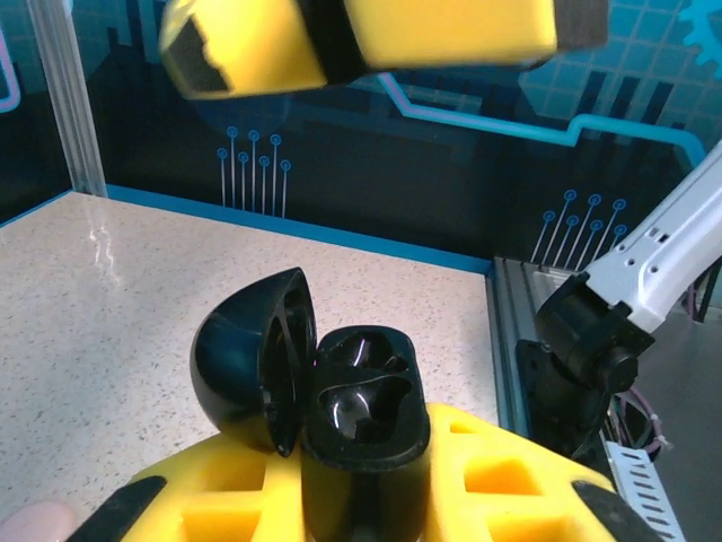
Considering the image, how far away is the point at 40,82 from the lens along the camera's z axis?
66.3 centimetres

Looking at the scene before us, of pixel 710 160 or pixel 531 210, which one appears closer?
pixel 710 160

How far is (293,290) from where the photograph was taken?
0.279 ft

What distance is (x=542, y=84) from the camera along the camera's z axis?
0.585m

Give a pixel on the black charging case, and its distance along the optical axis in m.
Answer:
(363, 412), 0.074 m

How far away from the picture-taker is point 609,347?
1.199 feet

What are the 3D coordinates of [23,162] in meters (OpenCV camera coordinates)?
(-0.517, -0.166, 0.665)

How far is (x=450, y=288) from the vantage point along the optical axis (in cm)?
63.3

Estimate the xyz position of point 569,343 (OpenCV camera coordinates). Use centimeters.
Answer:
(18.2, 6.4, 38.2)

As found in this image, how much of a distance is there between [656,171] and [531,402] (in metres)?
0.398

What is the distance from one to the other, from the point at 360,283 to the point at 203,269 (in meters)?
0.216

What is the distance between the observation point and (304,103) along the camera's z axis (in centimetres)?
65.6

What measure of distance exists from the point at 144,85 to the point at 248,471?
0.770 meters

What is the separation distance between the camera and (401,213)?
720 millimetres

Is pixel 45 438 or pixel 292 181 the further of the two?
pixel 292 181

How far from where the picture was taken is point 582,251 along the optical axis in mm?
693

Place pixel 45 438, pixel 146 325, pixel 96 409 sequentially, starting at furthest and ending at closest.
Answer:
pixel 146 325 > pixel 96 409 > pixel 45 438

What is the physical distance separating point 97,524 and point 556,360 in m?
0.443
